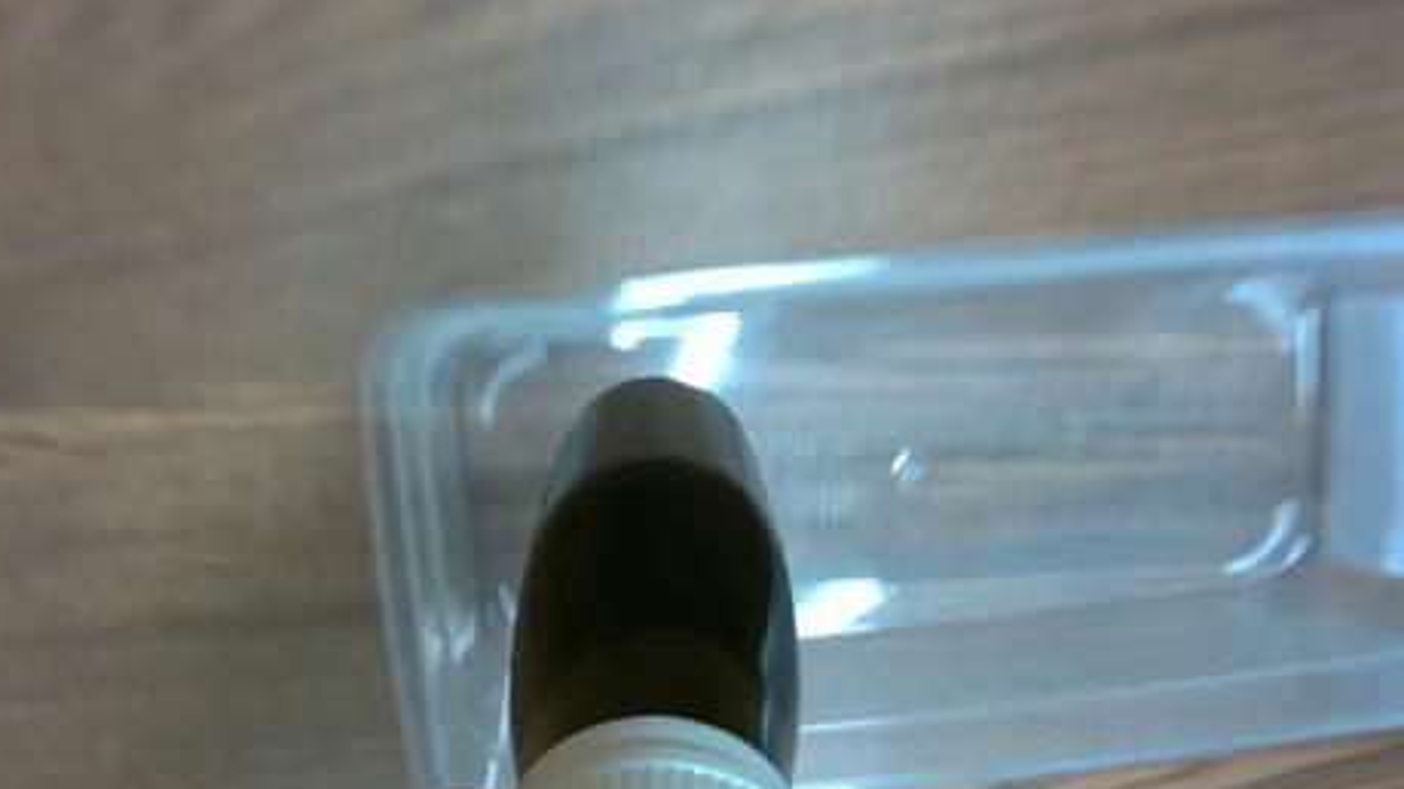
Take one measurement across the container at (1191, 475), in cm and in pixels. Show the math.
Actual size ≈ 19.1 cm
Opposite edges: (984, 249), (1046, 771)
Apparent size = √((1046 − 984)² + (771 − 249)²) = 526 px
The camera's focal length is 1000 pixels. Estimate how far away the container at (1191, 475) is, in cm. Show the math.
Depth = focal length × actual size ÷ apparent size = 1000 × 19.1 ÷ 526 = 36.3 cm
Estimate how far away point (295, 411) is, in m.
0.319
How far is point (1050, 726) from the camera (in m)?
0.363
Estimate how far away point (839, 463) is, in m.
0.340
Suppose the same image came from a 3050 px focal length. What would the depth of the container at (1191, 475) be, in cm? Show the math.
Depth = focal length × actual size ÷ apparent size = 3050 × 19.1 ÷ 526 = 110.8 cm
